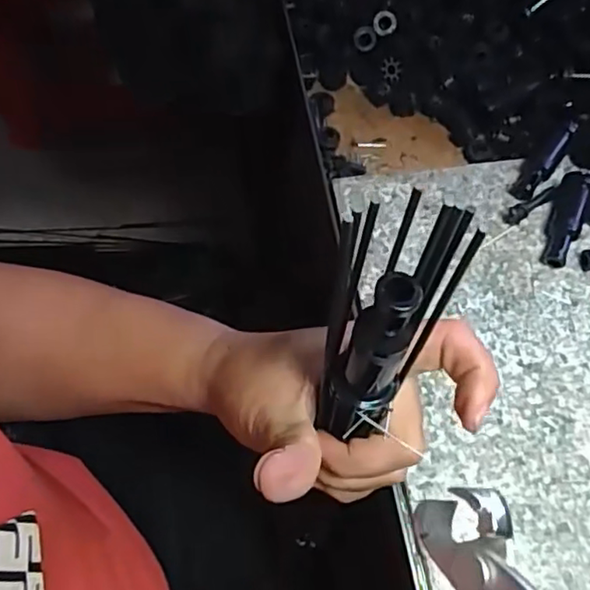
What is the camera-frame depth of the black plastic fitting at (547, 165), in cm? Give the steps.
Opposite edges: (577, 123), (512, 197)
Real span parallel to the image plane ≈ 6.8 cm
Apparent span = √((577 - 512)² + (197 - 123)²) = 98 px
Focal length ≈ 600 px
Depth = focal length × real span / apparent span = 600 × 6.8 / 98 = 41.6 cm
